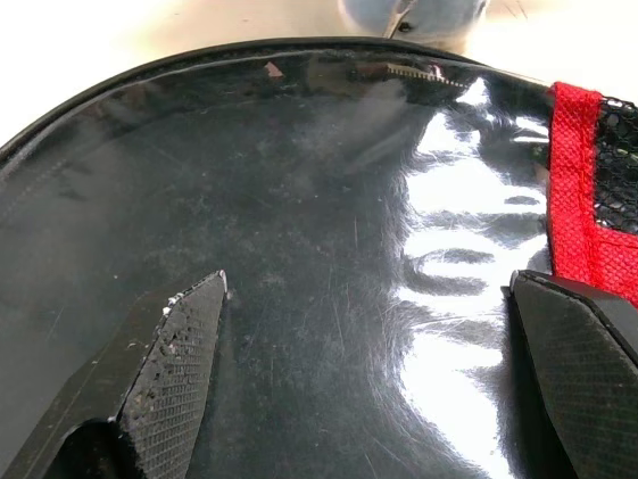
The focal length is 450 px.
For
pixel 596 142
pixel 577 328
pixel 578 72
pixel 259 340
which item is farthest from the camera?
pixel 578 72

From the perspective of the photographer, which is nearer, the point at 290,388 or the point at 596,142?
the point at 290,388

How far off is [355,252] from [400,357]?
0.028m

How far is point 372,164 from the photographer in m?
0.127

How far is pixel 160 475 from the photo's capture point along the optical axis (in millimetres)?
65

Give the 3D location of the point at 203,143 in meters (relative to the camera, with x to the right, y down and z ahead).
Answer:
(-0.034, -0.028, 0.132)

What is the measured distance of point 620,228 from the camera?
0.378ft

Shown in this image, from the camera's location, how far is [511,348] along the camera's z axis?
0.321ft

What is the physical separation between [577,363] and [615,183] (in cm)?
7.2

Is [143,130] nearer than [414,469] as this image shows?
No

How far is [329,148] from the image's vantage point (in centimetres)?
13.1

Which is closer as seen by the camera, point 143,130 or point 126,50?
point 143,130

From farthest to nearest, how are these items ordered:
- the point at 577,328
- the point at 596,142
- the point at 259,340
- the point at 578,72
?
the point at 578,72 → the point at 596,142 → the point at 259,340 → the point at 577,328

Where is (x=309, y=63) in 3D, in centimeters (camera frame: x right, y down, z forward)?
(-0.3, -5.5, 14.3)

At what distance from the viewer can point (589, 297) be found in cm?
7.5

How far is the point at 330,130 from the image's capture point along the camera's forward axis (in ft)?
0.442

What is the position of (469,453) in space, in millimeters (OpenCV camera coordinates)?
(30, 42, 86)

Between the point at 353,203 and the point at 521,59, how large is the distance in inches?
4.29

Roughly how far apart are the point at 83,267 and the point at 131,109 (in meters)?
0.052

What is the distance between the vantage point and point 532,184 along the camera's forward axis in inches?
4.83

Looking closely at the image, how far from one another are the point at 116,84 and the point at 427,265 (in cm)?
10.3

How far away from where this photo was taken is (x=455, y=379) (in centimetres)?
9.5
